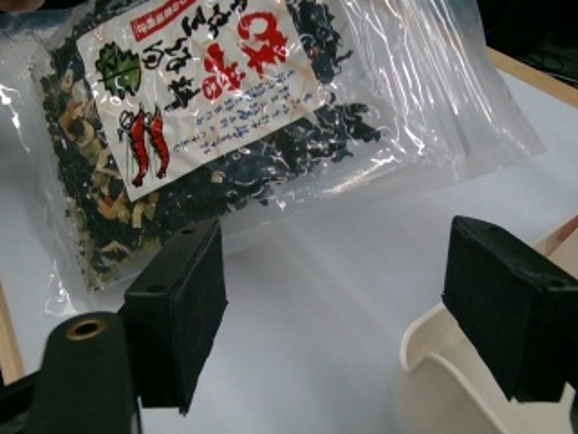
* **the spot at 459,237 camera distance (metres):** 0.092
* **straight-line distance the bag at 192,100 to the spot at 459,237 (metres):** 0.154
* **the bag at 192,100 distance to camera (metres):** 0.200
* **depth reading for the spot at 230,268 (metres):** 0.262
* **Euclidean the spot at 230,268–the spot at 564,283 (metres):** 0.215
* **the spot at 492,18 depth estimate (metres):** 1.479
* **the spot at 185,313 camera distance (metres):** 0.073
